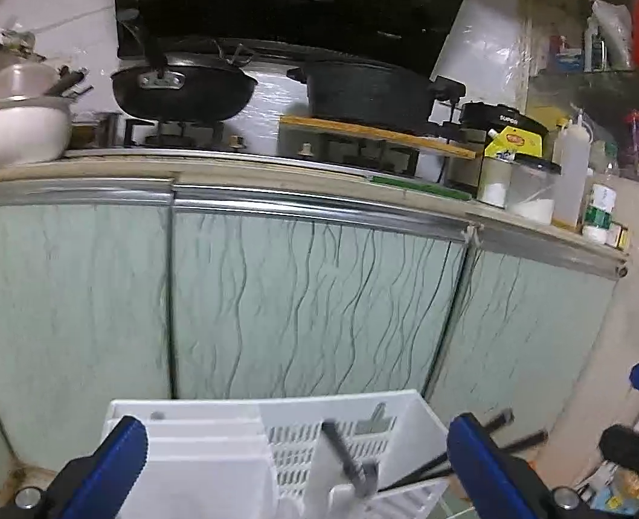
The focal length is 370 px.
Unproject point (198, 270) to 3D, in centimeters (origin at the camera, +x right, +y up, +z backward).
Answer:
(-17.5, -1.3, -52.2)

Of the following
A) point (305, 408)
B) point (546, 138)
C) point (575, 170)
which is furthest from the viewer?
point (546, 138)

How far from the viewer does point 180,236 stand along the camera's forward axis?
504 mm

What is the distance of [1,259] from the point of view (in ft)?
1.504

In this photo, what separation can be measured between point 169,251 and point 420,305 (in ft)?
1.296

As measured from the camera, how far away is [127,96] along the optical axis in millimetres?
629

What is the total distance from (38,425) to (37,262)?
0.381m

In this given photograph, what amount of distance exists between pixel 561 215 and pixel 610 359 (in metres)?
0.339

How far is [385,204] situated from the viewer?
0.529 metres

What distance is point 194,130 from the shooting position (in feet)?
2.692

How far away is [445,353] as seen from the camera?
0.601 m

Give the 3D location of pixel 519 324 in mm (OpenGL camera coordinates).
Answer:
(369, -105, -606)

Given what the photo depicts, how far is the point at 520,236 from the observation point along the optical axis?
55.8 cm

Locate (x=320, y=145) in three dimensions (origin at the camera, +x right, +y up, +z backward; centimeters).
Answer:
(0.4, 25.7, -81.2)

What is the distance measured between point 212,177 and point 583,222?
0.753m

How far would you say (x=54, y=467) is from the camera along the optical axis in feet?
1.973

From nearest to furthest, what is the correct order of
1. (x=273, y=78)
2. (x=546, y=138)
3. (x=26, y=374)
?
(x=26, y=374) → (x=546, y=138) → (x=273, y=78)

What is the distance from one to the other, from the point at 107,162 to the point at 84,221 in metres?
0.095

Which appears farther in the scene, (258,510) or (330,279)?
(330,279)

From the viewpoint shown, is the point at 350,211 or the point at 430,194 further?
the point at 430,194

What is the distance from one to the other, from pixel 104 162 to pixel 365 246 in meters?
0.402

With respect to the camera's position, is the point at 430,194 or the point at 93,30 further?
the point at 93,30

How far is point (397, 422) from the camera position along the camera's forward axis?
29.4cm
